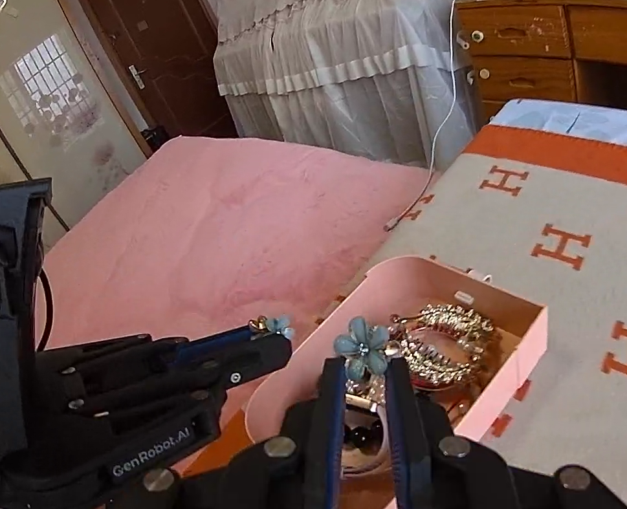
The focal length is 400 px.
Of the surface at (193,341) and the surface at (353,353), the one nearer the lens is the surface at (353,353).
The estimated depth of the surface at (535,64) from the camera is 883 millimeters.
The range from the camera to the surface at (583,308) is 237 millimeters.
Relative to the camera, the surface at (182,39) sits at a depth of 2757 millimeters.
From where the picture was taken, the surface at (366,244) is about 605 millimeters away.
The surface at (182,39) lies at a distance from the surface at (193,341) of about 3292 millimeters.
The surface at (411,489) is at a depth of 67 millimeters.
